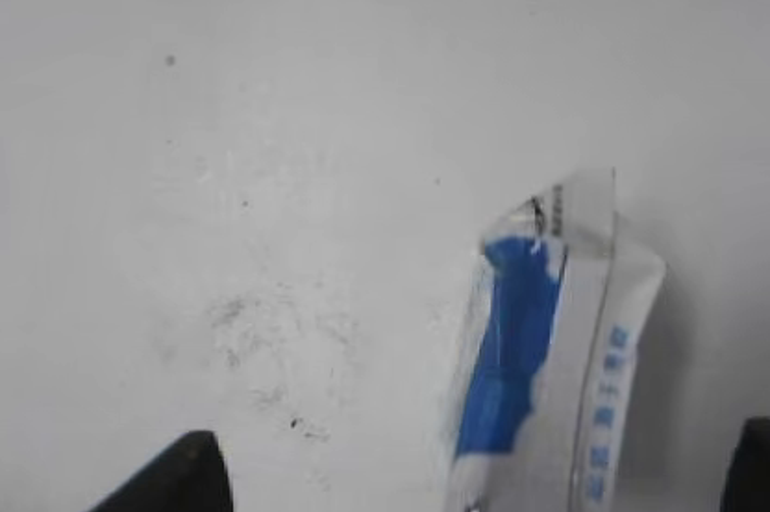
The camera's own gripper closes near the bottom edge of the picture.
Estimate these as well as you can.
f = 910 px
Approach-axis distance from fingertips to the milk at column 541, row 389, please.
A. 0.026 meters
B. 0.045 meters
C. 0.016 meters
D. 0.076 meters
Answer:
B
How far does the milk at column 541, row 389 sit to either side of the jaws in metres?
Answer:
Right by 0.012 meters
